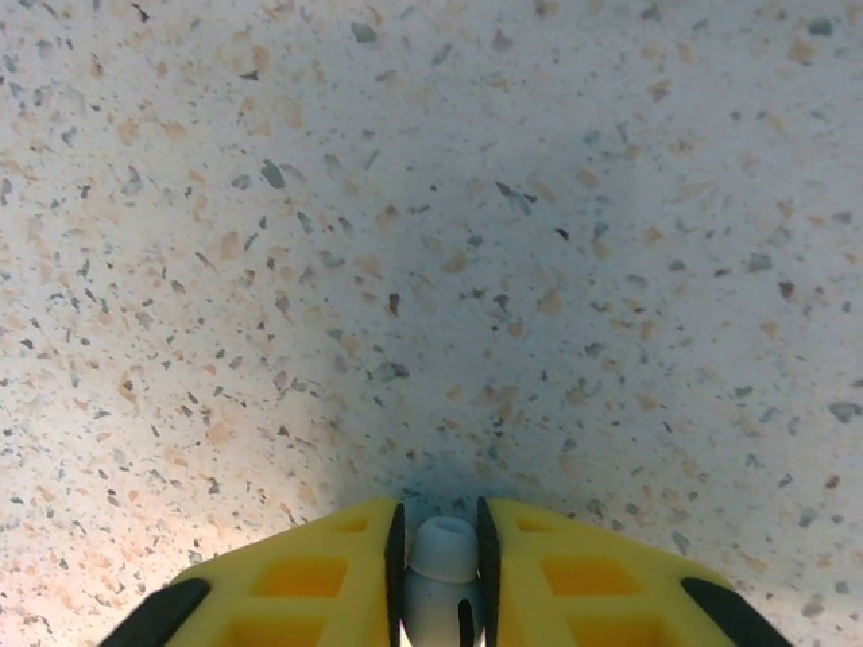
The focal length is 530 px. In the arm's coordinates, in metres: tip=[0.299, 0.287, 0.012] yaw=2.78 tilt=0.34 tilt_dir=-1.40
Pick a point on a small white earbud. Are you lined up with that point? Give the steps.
Small white earbud: at (441, 565)
Going straight down, the gripper lands at: (441, 524)
Error right in the image ≈ 0.002 m
Error up in the image ≈ 0.000 m
Image right, in the arm's axes = (cos(yaw), sin(yaw)) = (cos(2.78), sin(2.78)) = (-0.935, 0.354)
Image up, in the arm's axes = (-sin(yaw), cos(yaw)) = (-0.354, -0.935)
Move = error right × image right + error up × image up = 0.002 × (-0.935, 0.354) + 0.000 × (-0.354, -0.935) = (-0.002, 0.001) m
Target = tip + move = (0.299, 0.287) + (-0.002, 0.001) = (0.297, 0.288) m
Distance to move = √((-0.002)² + 0.001²) = 0.002 m
Lined up (within 0.02 m)? 0.002 < 0.02, so yes
